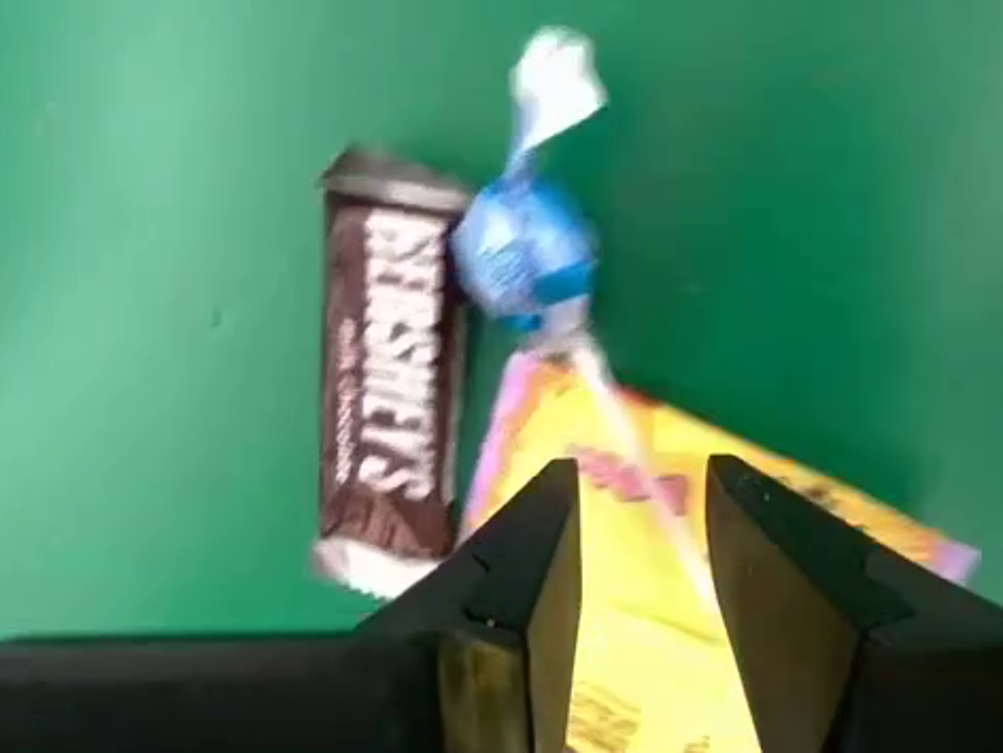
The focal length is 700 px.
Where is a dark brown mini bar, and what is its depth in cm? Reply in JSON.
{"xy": [392, 203], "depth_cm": 11.9}
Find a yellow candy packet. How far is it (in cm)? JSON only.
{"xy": [655, 703], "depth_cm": 12.4}
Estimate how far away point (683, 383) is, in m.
0.12
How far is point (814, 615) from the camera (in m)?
0.07
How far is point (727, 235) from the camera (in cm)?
11.4
